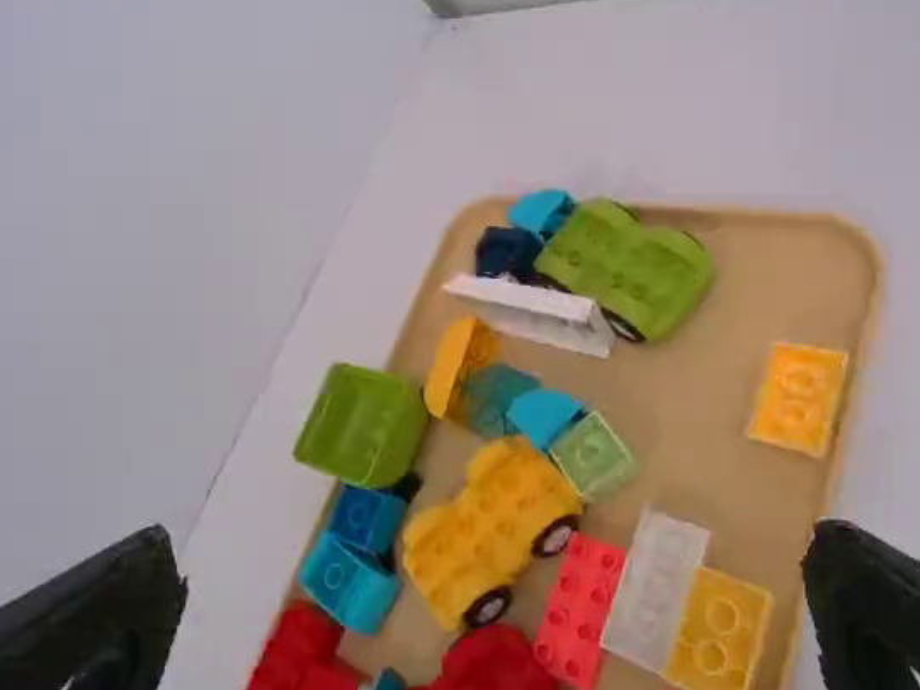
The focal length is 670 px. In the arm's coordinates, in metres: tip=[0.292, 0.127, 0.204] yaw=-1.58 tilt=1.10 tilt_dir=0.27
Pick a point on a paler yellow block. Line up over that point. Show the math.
Paler yellow block: pixel (711, 661)
Spot straight below the gripper: (769, 678)
Offset right in the picture ~ -0.018 m
Offset up in the picture ~ 0.006 m
Picture right, in the arm's axes = (cos(yaw), sin(yaw)) = (cos(-1.58), sin(-1.58)) = (-0.009, -1.000)
Picture up, in the arm's axes = (-sin(yaw), cos(yaw)) = (1.000, -0.009)
Move = offset right * picture right + offset up * picture up = -0.018 * (-0.009, -1.000) + 0.006 * (1.000, -0.009) = (0.006, 0.018) m
Target = tip + move = (0.292, 0.127) + (0.006, 0.018) = (0.298, 0.145) m
Length of the move = sqrt(0.006**2 + 0.018**2) = 0.019 m
Lined up to begin with (within 0.02 m)? 0.019 < 0.02, so yes
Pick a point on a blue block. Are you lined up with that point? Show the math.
Blue block: pixel (364, 520)
Spot straight below the gripper: (769, 678)
Offset right in the picture ~ -0.194 m
Offset up in the picture ~ 0.085 m
Picture right, in the arm's axes = (cos(yaw), sin(yaw)) = (cos(-1.58), sin(-1.58)) = (-0.009, -1.000)
Picture up, in the arm's axes = (-sin(yaw), cos(yaw)) = (1.000, -0.009)
Move = offset right * picture right + offset up * picture up = -0.194 * (-0.009, -1.000) + 0.085 * (1.000, -0.009) = (0.087, 0.193) m
Target = tip + move = (0.292, 0.127) + (0.087, 0.193) = (0.379, 0.320) m
Length of the move = sqrt(0.087**2 + 0.193**2) = 0.212 m
Lined up (within 0.02 m)? 0.212 >= 0.02, so no
